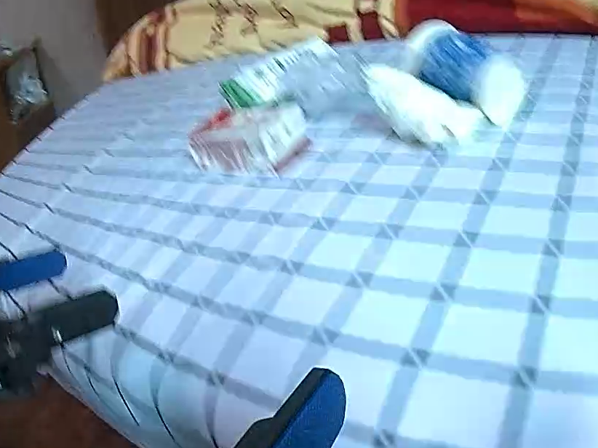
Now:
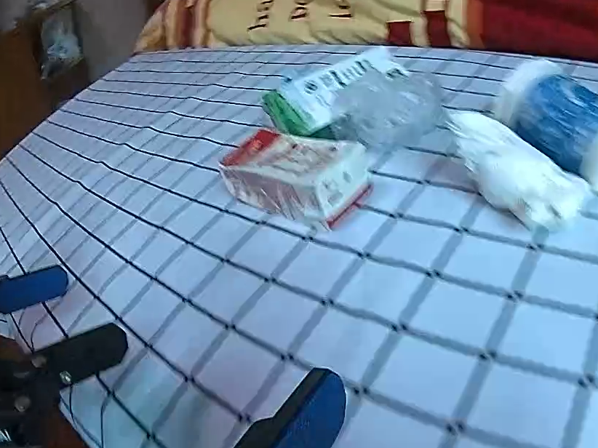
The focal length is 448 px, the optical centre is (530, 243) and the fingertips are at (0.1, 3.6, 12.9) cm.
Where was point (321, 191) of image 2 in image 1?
[267, 140]
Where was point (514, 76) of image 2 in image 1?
[415, 37]
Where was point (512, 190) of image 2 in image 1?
[414, 119]
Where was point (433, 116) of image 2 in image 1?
[358, 83]
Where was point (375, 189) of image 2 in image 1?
[312, 142]
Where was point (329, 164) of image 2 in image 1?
[273, 120]
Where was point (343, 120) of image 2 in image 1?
[285, 95]
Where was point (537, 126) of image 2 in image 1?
[435, 72]
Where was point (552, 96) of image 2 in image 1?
[445, 47]
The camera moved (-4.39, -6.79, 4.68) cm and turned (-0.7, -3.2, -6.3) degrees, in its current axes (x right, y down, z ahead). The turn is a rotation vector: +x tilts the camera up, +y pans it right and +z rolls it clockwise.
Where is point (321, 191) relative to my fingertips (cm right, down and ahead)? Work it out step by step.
In image 1: (267, 140)
Lens distortion: too large to triangulate
Depth by eye ≈ 24.3 cm
Right of the camera ≈ -12.3 cm
Down from the camera ≈ -3.1 cm
Offset = (right, down, depth) - fingertips = (-12.3, -3.1, 24.3) - (0.1, 3.6, 12.9) = (-12.4, -6.7, 11.4) cm
Would closing now pinch that exact spot? no
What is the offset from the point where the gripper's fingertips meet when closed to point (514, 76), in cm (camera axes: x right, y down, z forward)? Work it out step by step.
In image 1: (415, 37)
Lens distortion: too large to triangulate
Depth by eye ≈ 27.8 cm
Right of the camera ≈ -1.0 cm
Down from the camera ≈ -10.9 cm
Offset = (right, down, depth) - fingertips = (-1.0, -10.9, 27.8) - (0.1, 3.6, 12.9) = (-1.1, -14.5, 14.9) cm
Would closing now pinch that exact spot? no
